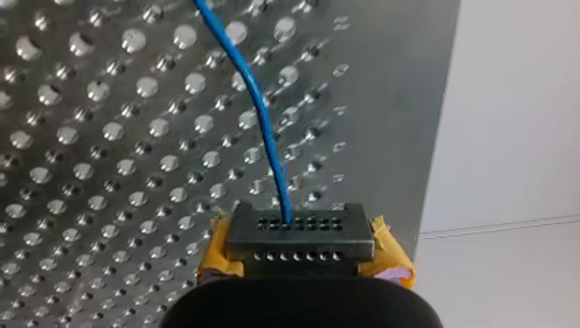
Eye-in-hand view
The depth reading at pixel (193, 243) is 9.1 inches.
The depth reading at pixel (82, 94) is 6.8 inches.
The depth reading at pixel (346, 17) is 6.5 inches.
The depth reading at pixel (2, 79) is 6.5 inches.
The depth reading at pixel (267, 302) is 3.2 inches.
